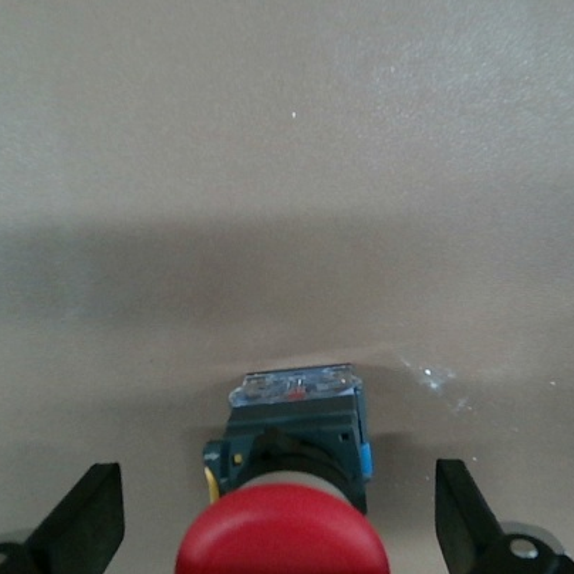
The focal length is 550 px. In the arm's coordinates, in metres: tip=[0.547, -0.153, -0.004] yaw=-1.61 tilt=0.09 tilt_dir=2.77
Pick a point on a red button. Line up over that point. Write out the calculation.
Red button: at (274, 542)
Where the gripper would land: (282, 464)
Error right in the picture ≈ 0.006 m
Error up in the picture ≈ 0.027 m, ignoring height (the point only appears below the landing spot because of the viewpoint)
Picture right, in the arm's axes = (cos(yaw), sin(yaw)) = (cos(-1.61), sin(-1.61)) = (-0.039, -0.999)
Picture up, in the arm's axes = (-sin(yaw), cos(yaw)) = (0.999, -0.039)
Move = error right × picture right + error up × picture up = 0.006 × (-0.039, -0.999) + 0.027 × (0.999, -0.039) = (0.027, -0.007) m
Target = tip + move = (0.547, -0.153) + (0.027, -0.007) = (0.574, -0.160) m
Distance to move = √(0.027² + (-0.007)²) = 0.028 m
Lined up already (within 0.02 m)? 0.028 ≥ 0.02, so no
